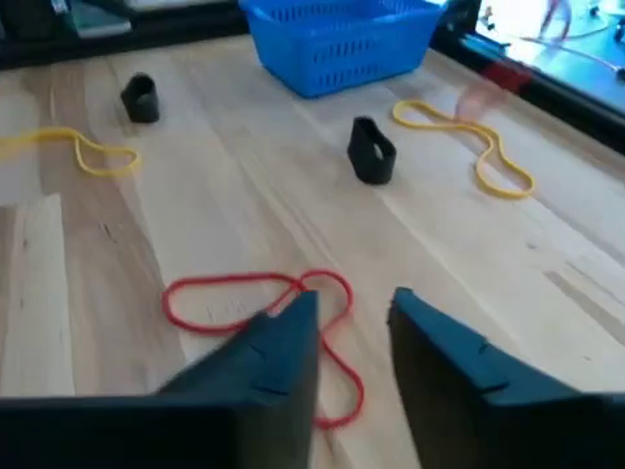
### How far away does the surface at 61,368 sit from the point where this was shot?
17.9 cm.

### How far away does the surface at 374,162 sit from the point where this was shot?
26.4 cm.

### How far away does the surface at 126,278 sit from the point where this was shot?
21.5 cm.

